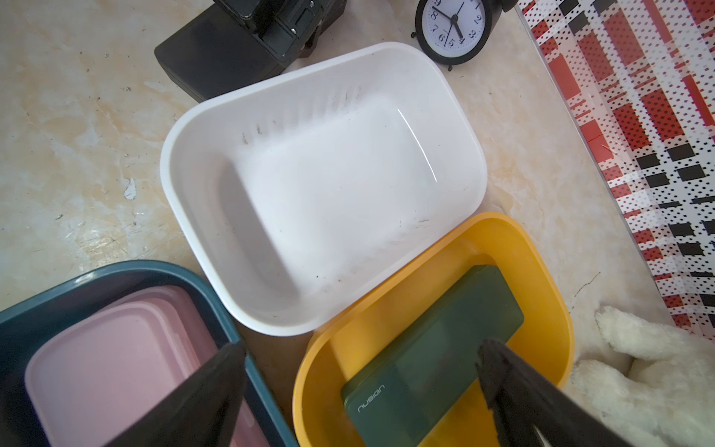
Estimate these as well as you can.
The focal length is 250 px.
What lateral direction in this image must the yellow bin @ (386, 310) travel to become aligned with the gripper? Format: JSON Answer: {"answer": "left"}
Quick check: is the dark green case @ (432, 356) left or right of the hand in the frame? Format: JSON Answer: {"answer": "right"}
